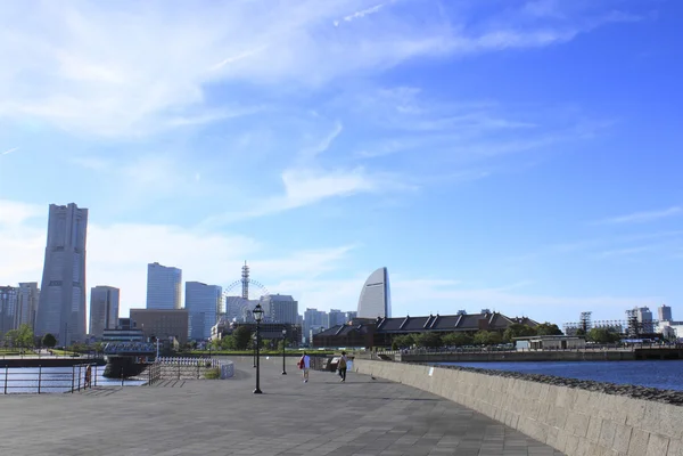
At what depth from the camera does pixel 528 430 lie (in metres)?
14.7

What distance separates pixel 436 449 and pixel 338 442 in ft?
8.08

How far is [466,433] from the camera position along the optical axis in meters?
15.3

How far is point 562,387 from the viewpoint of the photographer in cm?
1321

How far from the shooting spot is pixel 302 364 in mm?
43281

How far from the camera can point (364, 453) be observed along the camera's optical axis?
13.0 meters

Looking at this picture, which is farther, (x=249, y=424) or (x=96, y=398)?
(x=96, y=398)

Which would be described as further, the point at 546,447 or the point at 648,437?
the point at 546,447

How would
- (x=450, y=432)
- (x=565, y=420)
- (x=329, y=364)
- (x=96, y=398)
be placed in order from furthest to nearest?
(x=329, y=364)
(x=96, y=398)
(x=450, y=432)
(x=565, y=420)

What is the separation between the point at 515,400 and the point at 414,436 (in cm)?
301

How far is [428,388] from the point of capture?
29.3 meters

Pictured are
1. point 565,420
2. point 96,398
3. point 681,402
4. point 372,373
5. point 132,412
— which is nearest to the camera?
point 681,402

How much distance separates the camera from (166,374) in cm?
5762

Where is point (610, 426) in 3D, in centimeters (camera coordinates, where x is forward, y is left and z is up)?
(1038, -450, -332)

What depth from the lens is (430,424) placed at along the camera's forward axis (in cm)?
1725

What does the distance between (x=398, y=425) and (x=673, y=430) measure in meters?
9.71

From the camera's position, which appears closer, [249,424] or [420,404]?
[249,424]

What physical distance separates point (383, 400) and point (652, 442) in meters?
17.2

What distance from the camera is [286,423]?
18219mm

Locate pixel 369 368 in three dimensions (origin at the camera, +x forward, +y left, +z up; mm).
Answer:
(50156, -2256, -11370)

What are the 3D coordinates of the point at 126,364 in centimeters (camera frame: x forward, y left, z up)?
(7650, 2647, -1678)

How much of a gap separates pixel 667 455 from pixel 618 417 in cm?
170

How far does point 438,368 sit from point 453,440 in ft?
44.5
